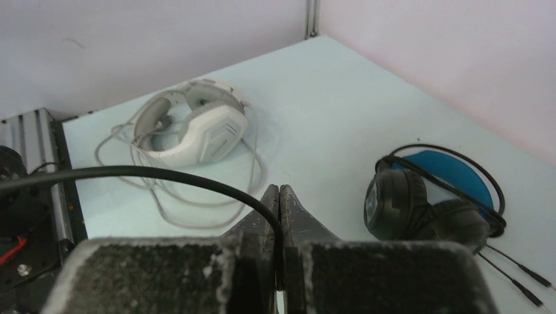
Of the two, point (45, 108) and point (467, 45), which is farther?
point (45, 108)

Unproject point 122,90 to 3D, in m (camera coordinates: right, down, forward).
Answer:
(-0.386, -0.163, 0.684)

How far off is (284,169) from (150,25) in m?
0.455

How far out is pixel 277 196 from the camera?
0.124 meters

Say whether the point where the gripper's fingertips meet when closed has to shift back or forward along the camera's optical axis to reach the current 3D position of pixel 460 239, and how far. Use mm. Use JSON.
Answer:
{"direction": "forward", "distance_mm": 160}

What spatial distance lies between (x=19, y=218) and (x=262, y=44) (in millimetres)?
675

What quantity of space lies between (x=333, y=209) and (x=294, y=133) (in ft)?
0.588

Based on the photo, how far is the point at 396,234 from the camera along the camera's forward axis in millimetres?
342

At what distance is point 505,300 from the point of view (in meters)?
0.349

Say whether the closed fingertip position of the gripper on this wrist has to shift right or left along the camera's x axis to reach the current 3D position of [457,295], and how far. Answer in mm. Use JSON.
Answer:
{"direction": "right", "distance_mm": 20}

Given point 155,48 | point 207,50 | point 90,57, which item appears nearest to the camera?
point 90,57

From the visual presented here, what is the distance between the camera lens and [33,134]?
0.561 meters

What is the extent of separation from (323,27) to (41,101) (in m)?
0.736

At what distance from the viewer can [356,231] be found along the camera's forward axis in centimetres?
41.4

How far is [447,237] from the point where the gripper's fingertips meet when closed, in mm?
259

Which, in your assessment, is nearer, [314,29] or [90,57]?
[90,57]

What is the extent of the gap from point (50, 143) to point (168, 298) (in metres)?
0.675

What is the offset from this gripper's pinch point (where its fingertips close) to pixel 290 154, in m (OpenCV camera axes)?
(0.018, -0.023, 0.366)

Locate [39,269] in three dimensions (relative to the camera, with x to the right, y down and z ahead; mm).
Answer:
(-321, 150, 372)

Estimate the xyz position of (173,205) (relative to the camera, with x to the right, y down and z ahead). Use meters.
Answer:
(-0.170, 0.076, 0.447)

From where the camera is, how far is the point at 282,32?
0.832 meters

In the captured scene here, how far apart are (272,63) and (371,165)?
0.390 metres

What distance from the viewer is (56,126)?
1.959 ft

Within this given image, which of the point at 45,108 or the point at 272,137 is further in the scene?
the point at 45,108

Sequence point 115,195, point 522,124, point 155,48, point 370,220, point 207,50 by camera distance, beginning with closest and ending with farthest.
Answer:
1. point 370,220
2. point 115,195
3. point 522,124
4. point 155,48
5. point 207,50

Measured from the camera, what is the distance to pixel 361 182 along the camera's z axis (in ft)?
1.547

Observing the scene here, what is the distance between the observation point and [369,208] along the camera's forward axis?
0.387 metres
